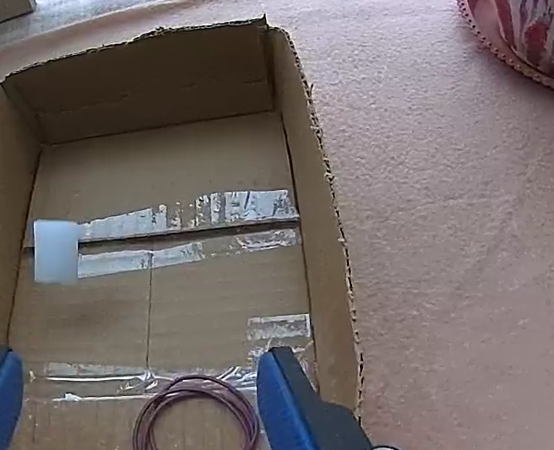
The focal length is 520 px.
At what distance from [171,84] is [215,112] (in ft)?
0.104

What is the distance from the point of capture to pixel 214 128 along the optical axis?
0.301 m

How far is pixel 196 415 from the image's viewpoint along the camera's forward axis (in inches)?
8.44

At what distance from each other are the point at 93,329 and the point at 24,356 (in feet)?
0.128

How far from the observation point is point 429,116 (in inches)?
11.87

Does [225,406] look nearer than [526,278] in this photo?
Yes

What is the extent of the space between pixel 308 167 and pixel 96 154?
0.451 feet

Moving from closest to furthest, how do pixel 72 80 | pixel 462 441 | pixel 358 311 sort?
pixel 462 441 < pixel 358 311 < pixel 72 80

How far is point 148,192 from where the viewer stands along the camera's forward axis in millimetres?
280

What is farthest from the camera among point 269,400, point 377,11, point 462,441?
point 377,11

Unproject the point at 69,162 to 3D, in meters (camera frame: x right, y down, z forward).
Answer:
(-0.124, -0.038, 0.295)

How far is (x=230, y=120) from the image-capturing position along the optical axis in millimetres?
303

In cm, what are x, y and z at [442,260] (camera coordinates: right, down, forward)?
(8.4, 1.7, 25.3)

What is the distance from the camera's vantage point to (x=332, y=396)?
0.632ft

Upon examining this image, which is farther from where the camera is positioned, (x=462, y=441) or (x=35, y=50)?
(x=35, y=50)

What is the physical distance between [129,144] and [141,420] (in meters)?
0.163

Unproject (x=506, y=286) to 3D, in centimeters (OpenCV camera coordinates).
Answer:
(11.7, 3.0, 24.3)

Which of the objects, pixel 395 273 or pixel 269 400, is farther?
pixel 395 273

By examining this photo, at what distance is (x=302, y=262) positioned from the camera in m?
0.253

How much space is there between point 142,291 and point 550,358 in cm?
20.5

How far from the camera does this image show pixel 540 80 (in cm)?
30.1

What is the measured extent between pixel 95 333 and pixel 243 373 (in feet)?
0.250

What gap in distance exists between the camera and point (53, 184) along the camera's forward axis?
0.287m
